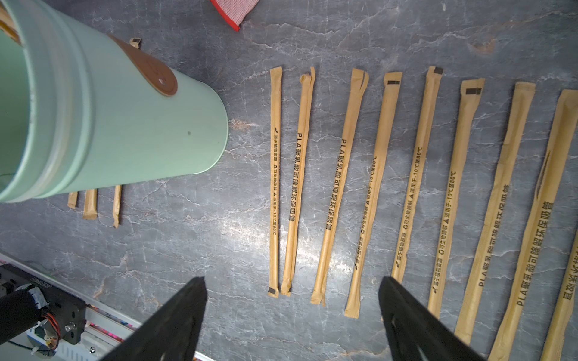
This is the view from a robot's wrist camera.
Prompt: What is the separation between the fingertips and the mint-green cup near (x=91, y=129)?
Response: 129 mm

